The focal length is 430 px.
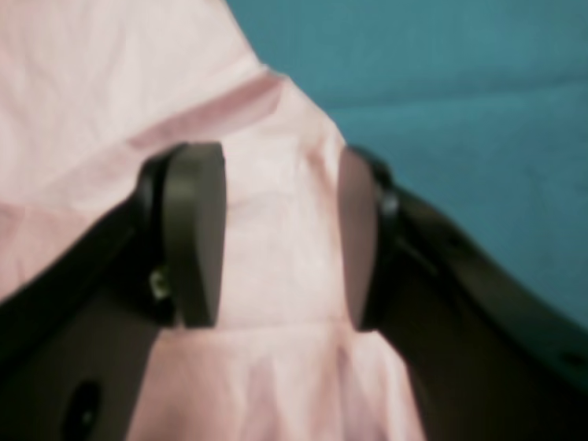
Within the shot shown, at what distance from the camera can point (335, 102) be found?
0.229 metres

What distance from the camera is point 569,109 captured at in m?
0.218

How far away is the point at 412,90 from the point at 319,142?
5.6 cm

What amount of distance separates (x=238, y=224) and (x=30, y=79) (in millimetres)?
162

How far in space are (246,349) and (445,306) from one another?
0.158 m

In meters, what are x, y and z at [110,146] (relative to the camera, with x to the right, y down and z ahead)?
(-0.105, -0.043, 0.242)

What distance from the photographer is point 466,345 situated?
7.0 centimetres

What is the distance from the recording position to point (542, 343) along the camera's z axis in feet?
0.190

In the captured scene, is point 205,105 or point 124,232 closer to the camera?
point 124,232

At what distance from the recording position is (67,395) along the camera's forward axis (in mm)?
65

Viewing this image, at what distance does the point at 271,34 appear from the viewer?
23.8 cm

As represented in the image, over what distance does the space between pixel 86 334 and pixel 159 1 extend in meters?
0.238

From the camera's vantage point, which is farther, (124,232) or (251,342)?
(251,342)

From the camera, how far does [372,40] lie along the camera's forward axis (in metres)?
0.232

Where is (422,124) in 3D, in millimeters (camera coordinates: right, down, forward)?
(66, -50, 223)

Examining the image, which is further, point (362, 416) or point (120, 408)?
point (362, 416)

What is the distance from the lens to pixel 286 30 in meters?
0.237

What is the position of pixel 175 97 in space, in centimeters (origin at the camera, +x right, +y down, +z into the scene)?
(-6.8, -7.0, 24.0)

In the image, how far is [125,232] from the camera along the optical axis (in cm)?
8.2

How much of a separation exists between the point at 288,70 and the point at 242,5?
5.0 centimetres
